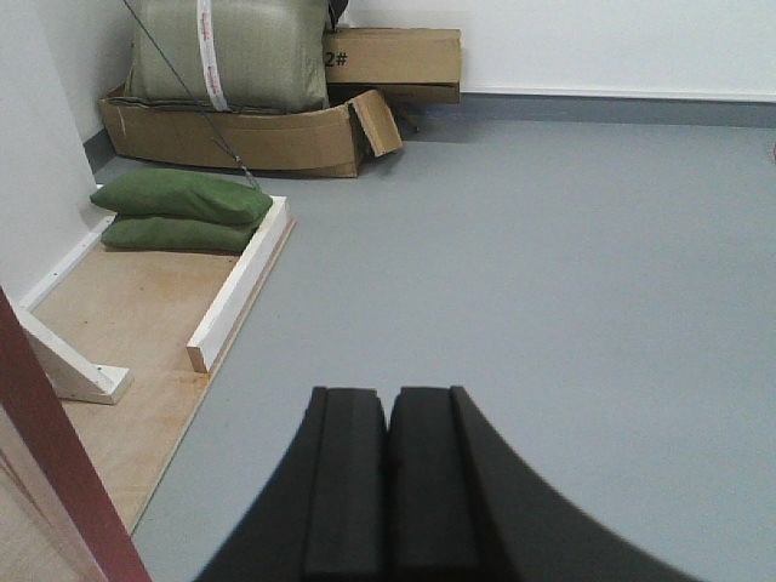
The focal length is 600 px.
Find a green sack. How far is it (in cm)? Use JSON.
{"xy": [158, 190], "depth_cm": 166.3}
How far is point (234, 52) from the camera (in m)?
1.869
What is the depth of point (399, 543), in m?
0.092
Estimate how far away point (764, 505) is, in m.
1.059
